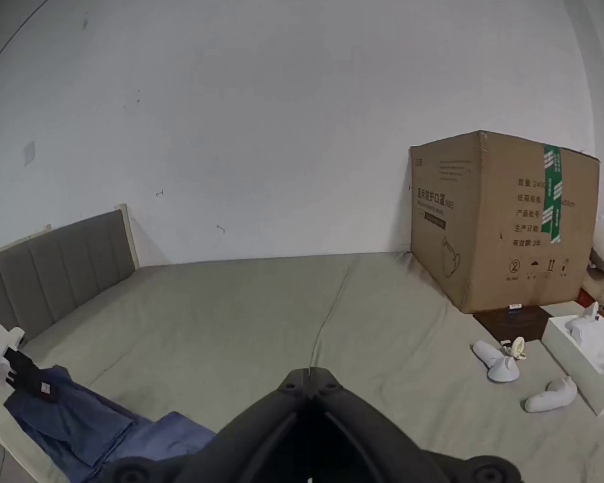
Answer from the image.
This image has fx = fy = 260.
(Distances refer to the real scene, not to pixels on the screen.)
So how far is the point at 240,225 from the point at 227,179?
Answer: It comes to 0.233 metres.
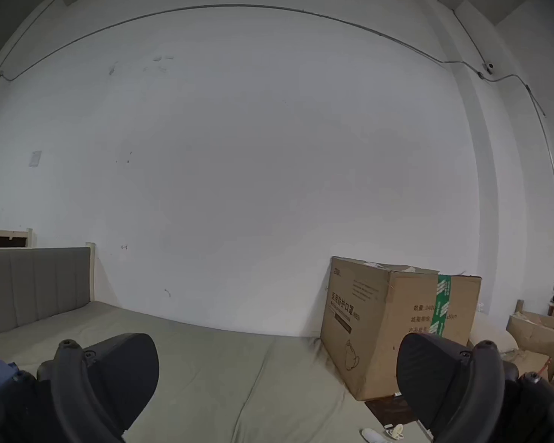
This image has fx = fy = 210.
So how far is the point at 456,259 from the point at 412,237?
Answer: It comes to 0.536 metres.
